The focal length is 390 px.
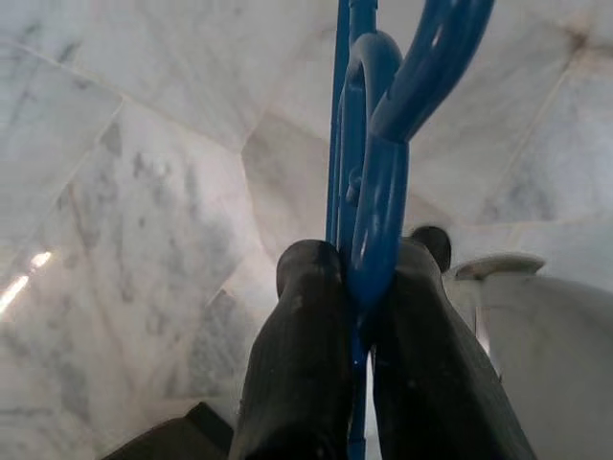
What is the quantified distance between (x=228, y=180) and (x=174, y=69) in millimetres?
208

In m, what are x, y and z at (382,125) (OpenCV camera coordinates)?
(0.011, -0.017, 0.062)

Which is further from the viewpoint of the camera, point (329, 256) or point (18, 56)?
point (18, 56)

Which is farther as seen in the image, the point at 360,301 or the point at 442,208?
the point at 442,208

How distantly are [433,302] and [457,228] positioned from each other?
1.916ft

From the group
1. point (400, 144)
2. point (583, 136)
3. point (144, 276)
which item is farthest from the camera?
point (144, 276)

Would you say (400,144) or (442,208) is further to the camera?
(442,208)

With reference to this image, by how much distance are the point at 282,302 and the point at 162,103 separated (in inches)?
26.13

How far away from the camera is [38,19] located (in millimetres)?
648

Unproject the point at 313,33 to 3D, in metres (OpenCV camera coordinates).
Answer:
(0.001, -0.321, 0.620)

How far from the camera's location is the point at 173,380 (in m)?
0.678

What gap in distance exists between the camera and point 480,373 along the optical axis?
0.061 m

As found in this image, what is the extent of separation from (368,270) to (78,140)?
74.7 centimetres

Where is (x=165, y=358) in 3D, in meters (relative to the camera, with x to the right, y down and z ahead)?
(-0.259, 0.222, 0.677)

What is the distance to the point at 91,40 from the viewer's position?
645 millimetres

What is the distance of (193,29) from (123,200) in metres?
0.312

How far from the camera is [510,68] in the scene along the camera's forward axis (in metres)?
0.581

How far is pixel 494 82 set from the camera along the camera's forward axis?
1.918 ft

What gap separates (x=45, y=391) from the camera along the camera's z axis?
0.705 metres

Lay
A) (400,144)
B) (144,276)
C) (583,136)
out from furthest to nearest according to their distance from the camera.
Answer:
(144,276) → (583,136) → (400,144)

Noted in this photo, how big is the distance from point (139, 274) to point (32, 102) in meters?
0.354

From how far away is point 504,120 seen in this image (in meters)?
0.590

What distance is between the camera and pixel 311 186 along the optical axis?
63.3 cm
